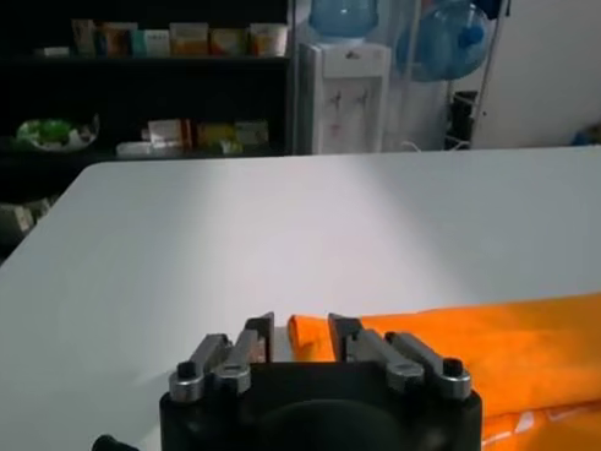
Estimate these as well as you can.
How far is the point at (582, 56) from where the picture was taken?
2067 millimeters
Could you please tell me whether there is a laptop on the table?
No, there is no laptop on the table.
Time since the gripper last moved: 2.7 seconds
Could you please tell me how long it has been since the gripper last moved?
It has been 2.7 seconds since the gripper last moved.
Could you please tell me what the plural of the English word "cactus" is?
Cacti or cactuses
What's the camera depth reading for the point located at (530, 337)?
289 millimeters
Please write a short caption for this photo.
Robot gripper above orange fabric on a table
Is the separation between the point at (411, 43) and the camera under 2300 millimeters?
yes
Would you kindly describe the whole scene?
A dark gripper reaches over a pale table, with bright orange fabric lying on the right side. Behind the table are dark shelves holding various packages, a white water dispenser and large blue water bottles.
